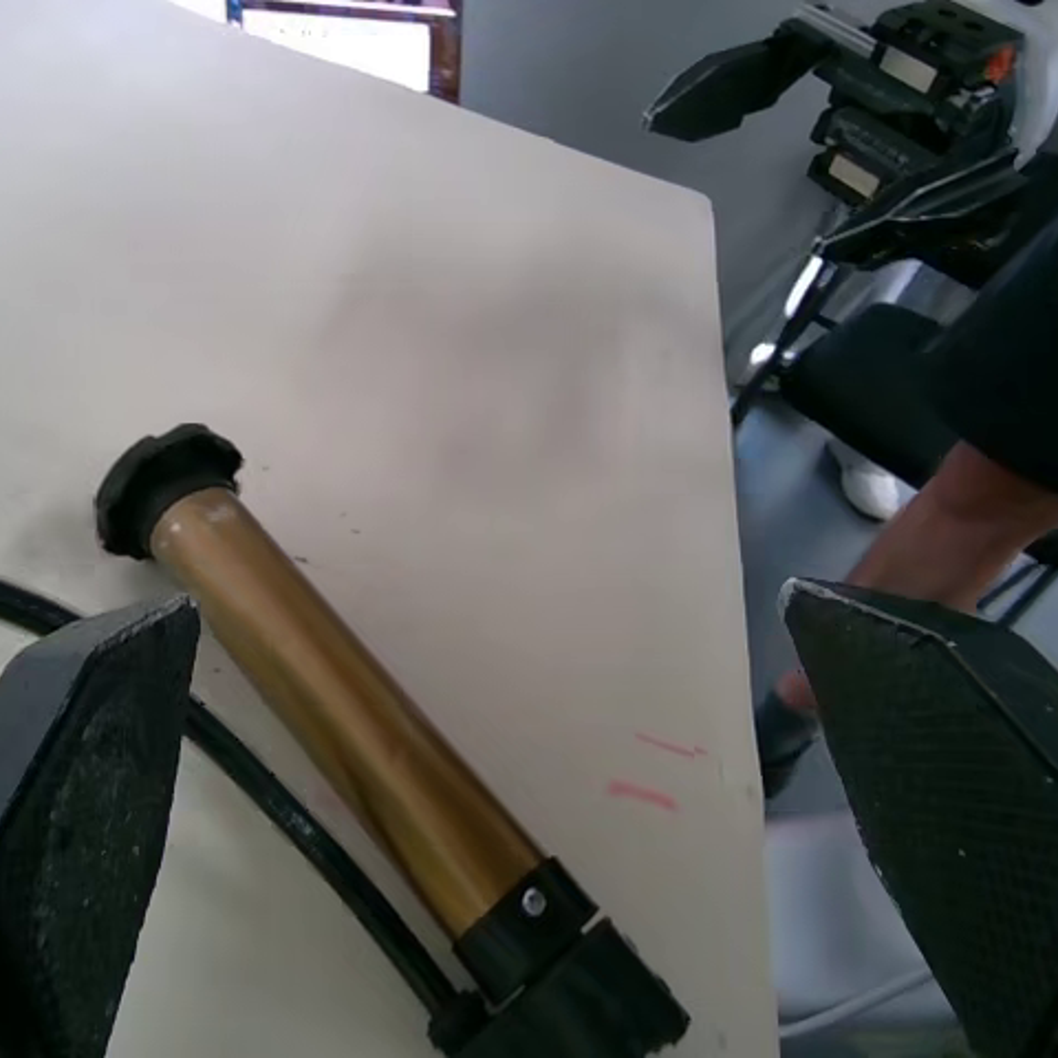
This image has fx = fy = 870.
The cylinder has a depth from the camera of 0.193 m.
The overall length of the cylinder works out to 0.131 m.
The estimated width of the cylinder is 0.027 m.
